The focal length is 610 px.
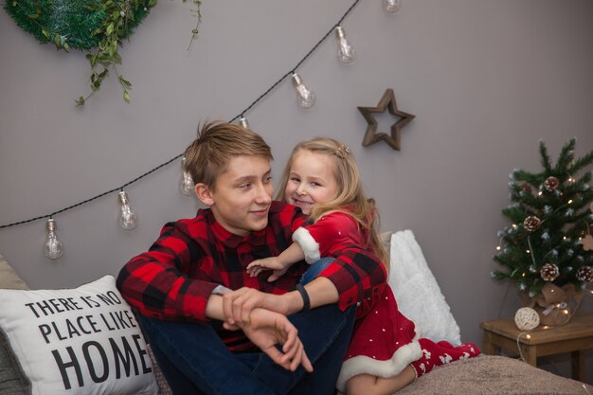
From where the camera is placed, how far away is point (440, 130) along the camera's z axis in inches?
112

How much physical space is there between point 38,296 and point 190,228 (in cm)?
46

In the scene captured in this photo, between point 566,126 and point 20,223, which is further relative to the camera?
point 566,126

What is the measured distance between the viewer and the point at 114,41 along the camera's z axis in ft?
6.91

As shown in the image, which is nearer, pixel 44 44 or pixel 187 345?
pixel 187 345

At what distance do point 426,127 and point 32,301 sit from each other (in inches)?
73.4

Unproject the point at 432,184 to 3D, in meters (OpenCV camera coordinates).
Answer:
(0.64, -0.06, 2.84)

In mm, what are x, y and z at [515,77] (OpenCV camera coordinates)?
(1100, -603, 3035)

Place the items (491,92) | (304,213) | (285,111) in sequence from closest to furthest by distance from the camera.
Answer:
(304,213)
(285,111)
(491,92)

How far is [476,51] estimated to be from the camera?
293cm

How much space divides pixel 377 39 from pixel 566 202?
3.59 feet

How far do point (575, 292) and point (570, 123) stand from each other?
38.5 inches

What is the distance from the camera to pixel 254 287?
5.54 ft

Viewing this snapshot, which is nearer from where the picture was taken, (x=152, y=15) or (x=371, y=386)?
(x=371, y=386)

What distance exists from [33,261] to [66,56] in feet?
2.41

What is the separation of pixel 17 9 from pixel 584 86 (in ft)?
8.99

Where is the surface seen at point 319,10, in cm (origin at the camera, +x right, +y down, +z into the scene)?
(10, -79, 257)

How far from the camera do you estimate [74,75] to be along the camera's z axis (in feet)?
7.07

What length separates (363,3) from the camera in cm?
264

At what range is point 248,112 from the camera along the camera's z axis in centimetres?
243

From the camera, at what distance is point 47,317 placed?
1617mm

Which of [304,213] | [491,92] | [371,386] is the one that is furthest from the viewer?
[491,92]

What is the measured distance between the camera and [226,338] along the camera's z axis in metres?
1.60
